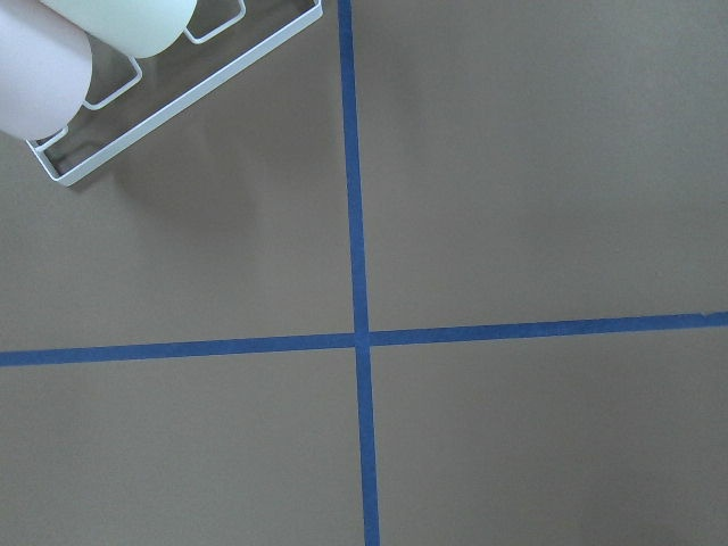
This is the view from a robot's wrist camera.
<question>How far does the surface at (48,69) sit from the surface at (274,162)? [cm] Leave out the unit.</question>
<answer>14.6</answer>
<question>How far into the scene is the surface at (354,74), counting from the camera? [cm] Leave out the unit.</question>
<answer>38.3</answer>
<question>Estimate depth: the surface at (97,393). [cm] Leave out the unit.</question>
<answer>36.4</answer>
